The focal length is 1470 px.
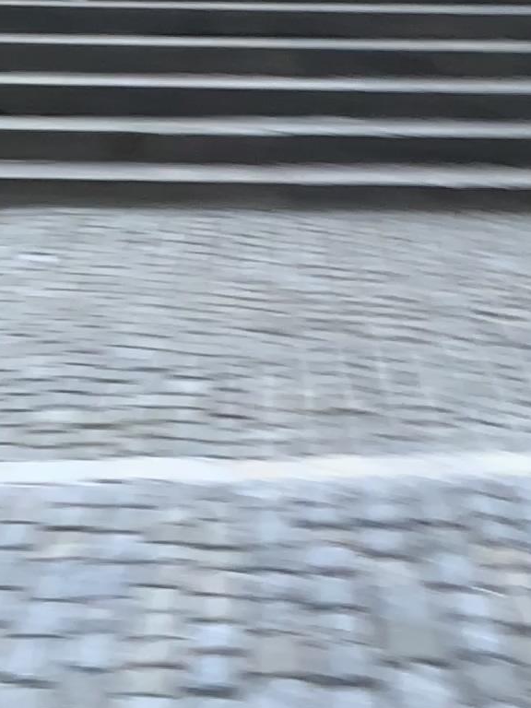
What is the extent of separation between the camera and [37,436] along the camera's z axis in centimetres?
380

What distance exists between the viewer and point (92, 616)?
2.85 m

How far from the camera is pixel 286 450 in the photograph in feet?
12.1

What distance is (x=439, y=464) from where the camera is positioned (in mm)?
3597

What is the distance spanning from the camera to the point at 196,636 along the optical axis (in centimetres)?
276

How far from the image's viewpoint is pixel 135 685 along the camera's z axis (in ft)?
8.49
